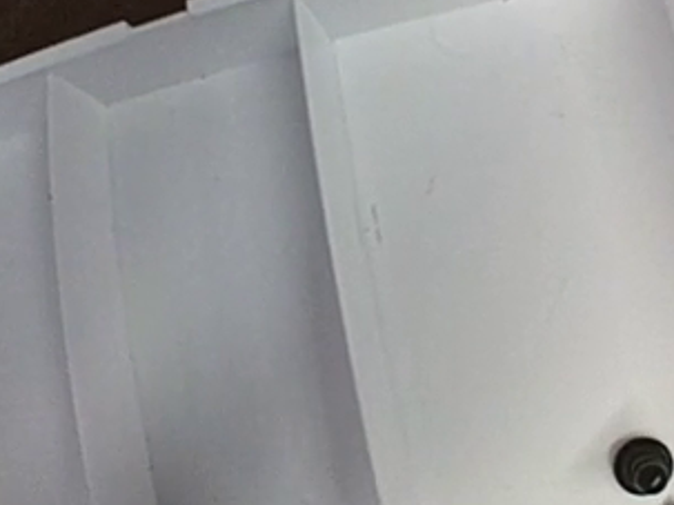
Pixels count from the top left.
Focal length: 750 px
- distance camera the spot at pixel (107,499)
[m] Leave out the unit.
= 0.200
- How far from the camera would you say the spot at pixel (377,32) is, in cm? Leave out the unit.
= 21.5
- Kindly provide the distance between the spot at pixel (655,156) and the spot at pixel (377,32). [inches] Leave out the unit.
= 3.5
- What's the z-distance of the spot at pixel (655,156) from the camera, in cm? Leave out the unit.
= 18.9
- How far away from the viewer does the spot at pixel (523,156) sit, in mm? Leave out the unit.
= 199
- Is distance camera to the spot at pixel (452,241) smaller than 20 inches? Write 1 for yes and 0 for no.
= 1
